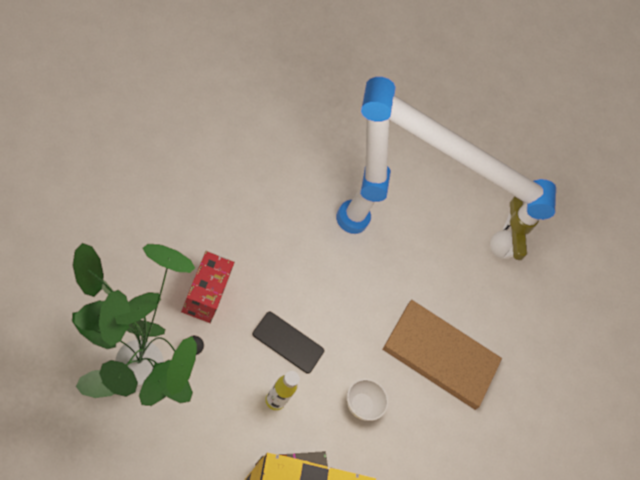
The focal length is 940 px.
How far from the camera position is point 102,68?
2.26 metres

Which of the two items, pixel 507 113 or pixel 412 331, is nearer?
pixel 412 331

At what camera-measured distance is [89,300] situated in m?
1.97

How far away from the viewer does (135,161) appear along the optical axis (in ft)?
7.11

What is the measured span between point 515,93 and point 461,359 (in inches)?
34.14

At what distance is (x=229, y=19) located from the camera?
8.041 feet

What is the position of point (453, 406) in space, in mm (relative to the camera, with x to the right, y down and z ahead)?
(299, 373, 2100)

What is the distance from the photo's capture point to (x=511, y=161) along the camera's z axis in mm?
2497

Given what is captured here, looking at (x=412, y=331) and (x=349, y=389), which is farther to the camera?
(x=412, y=331)

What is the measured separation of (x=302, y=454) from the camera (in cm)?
187.6

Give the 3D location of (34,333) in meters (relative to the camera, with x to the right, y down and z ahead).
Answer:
(-0.580, 0.190, 1.906)

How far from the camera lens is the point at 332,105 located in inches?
94.98

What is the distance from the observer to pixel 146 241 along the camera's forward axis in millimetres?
2077

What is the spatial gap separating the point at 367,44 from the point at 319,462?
3.910 feet

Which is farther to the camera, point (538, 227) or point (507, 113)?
point (507, 113)

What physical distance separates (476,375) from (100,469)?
0.85 m

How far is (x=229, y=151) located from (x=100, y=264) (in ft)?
2.12

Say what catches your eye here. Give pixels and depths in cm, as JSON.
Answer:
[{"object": "box", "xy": [442, 354], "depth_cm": 212.6}, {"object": "phone", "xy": [288, 342], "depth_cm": 205.0}]
